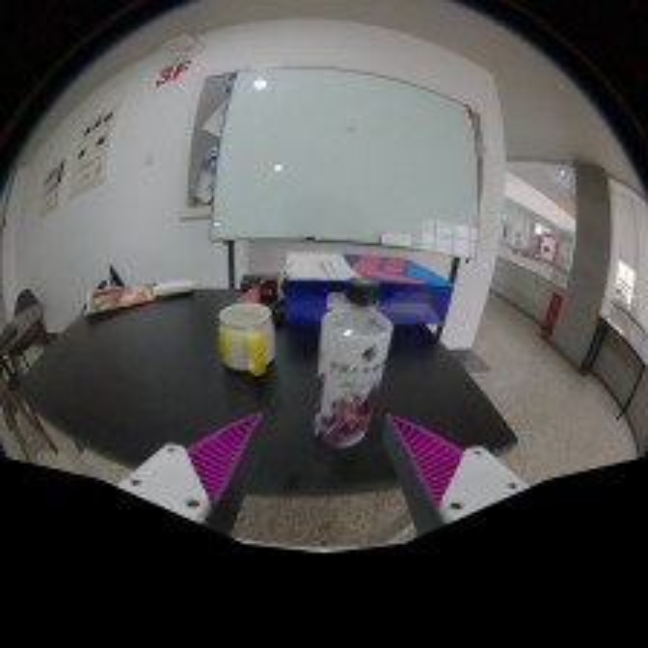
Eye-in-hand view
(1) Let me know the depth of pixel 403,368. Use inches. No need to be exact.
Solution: 17
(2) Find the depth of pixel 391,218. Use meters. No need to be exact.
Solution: 0.97
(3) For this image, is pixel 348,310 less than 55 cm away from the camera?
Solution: yep
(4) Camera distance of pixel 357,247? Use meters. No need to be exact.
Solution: 1.37
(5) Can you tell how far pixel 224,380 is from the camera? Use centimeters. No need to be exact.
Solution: 36
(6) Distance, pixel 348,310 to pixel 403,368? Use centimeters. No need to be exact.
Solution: 25
